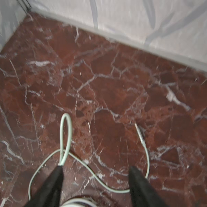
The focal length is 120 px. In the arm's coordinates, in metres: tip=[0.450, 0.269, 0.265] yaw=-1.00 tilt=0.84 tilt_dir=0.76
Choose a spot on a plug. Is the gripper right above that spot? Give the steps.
Plug: at (139, 130)
Spot straight below the gripper: (111, 156)
Gap right in the image ≈ 0.078 m
Gap up in the image ≈ 0.059 m
Image right, in the arm's axes = (cos(yaw), sin(yaw)) = (cos(-1.00), sin(-1.00)) = (0.540, -0.841)
Image up, in the arm's axes = (-sin(yaw), cos(yaw)) = (0.841, 0.540)
Move = gap right × image right + gap up × image up = 0.078 × (0.540, -0.841) + 0.059 × (0.841, 0.540) = (0.092, -0.034) m
New position = tip + move = (0.450, 0.269) + (0.092, -0.034) = (0.542, 0.235) m
Length of the move = √(0.092² + (-0.034)²) = 0.098 m
Lined up (within 0.02 m)? 0.098 ≥ 0.02, so no
